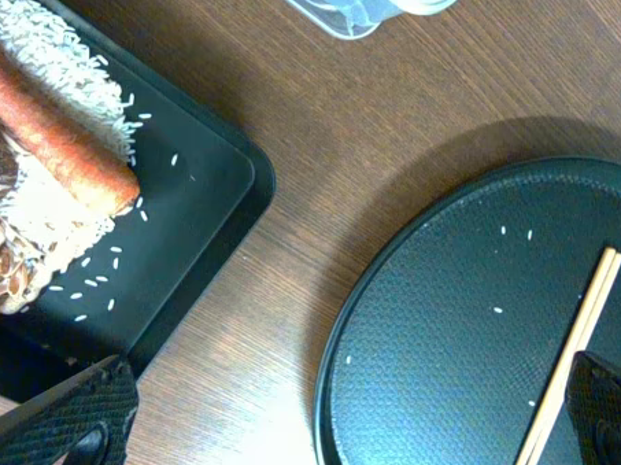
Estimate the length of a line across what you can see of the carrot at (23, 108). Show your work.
Physical size ≈ 2.3 cm
Edge pixels: (7, 126), (39, 91)
Apparent size = sqrt((39 - 7)^2 + (126 - 91)^2) = 47 px
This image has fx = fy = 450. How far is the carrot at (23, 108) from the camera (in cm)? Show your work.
Depth = focal length * physical size / apparent size = 450 * 2.3 / 47 = 22.0 cm
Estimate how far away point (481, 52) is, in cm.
30.3
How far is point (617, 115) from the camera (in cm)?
34.1
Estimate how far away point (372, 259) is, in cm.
31.5
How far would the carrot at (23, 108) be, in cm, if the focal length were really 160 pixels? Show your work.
Depth = focal length * physical size / apparent size = 160 * 2.3 / 47 = 7.8 cm
